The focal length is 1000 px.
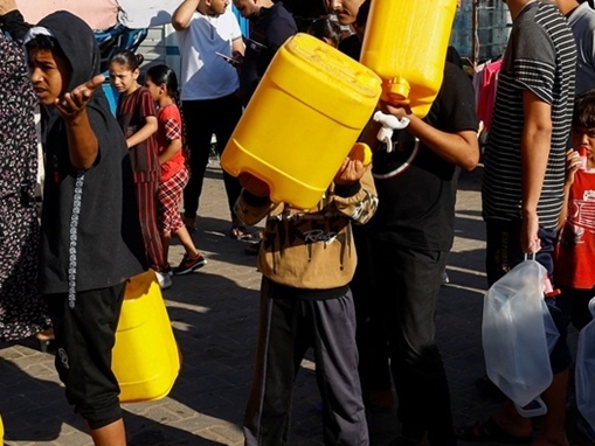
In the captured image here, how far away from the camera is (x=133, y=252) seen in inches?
152

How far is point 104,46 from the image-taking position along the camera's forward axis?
34.1 ft

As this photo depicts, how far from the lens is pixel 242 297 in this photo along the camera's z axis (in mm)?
7058

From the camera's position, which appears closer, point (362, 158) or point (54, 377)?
point (362, 158)

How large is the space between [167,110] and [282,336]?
3902mm

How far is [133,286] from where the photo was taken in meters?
4.08

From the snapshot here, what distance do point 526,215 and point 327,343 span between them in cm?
95

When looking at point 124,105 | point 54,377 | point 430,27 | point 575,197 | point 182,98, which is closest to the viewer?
point 430,27

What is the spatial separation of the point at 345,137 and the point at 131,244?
3.58ft

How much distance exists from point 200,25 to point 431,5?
18.7 feet

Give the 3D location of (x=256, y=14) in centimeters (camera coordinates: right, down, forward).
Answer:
(-34, -171, 823)

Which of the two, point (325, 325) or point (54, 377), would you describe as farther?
point (54, 377)

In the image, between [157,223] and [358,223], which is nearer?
[358,223]

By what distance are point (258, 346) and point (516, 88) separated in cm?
144

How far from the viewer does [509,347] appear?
13.0ft

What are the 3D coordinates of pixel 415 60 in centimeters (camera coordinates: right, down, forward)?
(41, -56, 343)

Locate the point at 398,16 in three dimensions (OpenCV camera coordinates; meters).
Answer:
(0.35, -0.72, 3.46)

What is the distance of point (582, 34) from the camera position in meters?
4.66

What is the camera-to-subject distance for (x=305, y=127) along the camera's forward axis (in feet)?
10.4

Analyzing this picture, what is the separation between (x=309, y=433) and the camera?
15.4ft

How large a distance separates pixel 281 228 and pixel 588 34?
1.94m

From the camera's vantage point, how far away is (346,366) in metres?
3.76

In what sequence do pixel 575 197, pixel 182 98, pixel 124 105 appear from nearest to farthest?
pixel 575 197, pixel 124 105, pixel 182 98
